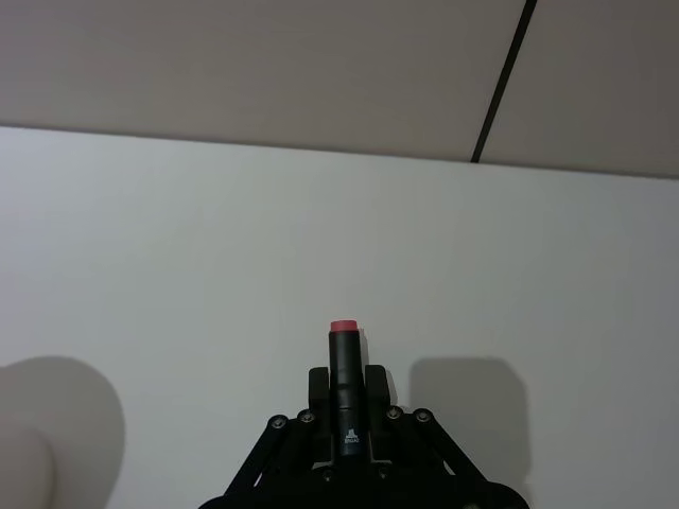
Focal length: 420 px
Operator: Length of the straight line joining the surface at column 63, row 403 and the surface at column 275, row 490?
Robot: Best guess: 15.8 centimetres.
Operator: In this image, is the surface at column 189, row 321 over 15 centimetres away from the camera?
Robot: Yes.
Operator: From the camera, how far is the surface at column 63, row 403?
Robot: About 20.8 centimetres from the camera.
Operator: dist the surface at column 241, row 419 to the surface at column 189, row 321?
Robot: Straight line: 6.0 centimetres.
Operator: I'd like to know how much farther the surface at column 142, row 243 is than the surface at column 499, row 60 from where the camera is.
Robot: About 5.3 centimetres further away.
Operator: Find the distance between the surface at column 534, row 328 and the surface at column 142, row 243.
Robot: 22.3 centimetres
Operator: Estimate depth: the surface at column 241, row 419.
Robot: 19.9 centimetres.
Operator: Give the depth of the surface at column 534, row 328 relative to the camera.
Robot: The camera is 21.2 centimetres from the surface at column 534, row 328.
